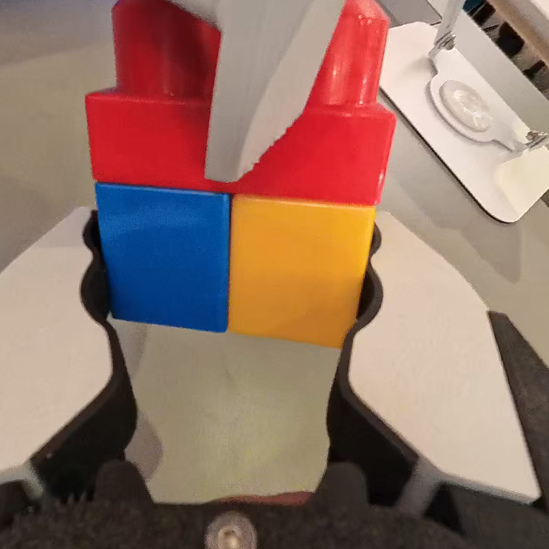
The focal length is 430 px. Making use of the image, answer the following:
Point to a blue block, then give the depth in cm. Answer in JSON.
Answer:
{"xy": [162, 253], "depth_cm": 10.0}

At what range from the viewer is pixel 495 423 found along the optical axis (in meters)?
0.072

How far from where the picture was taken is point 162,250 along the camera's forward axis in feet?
0.327

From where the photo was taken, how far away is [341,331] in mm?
109

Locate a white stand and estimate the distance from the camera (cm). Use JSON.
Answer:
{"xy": [471, 120], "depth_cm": 42.3}

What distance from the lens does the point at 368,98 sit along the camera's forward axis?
3.43 inches

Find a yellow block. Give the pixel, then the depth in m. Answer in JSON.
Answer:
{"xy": [298, 264], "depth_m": 0.100}

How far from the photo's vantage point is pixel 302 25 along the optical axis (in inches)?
2.23

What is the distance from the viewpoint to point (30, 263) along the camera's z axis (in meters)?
0.095

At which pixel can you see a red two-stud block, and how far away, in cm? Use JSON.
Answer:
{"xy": [321, 153], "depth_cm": 8.7}

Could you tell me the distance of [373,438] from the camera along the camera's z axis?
0.071 meters

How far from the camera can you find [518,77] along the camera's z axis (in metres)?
0.540

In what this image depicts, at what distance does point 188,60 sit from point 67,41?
0.240 meters

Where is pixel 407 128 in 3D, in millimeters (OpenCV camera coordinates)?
(118, -133, 391)

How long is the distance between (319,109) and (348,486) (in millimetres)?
65

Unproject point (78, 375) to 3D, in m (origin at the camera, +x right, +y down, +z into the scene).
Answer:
(-0.034, 0.017, 0.072)

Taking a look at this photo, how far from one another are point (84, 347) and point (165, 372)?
14.0 centimetres
